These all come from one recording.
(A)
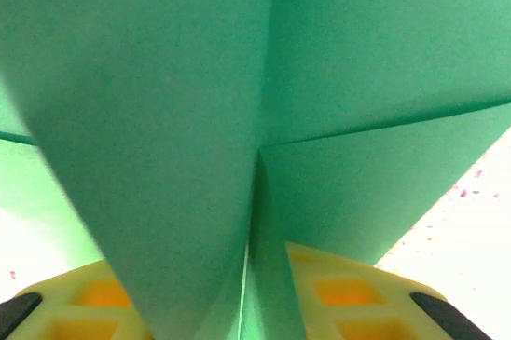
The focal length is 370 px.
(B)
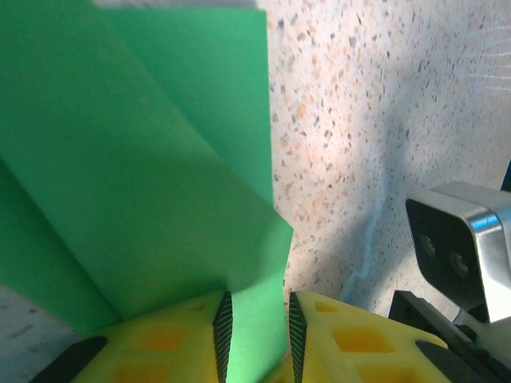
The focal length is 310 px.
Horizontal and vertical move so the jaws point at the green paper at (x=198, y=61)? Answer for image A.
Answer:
Left: 0 cm, up: 5 cm.
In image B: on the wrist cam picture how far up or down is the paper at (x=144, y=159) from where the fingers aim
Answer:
Up: 5 cm.
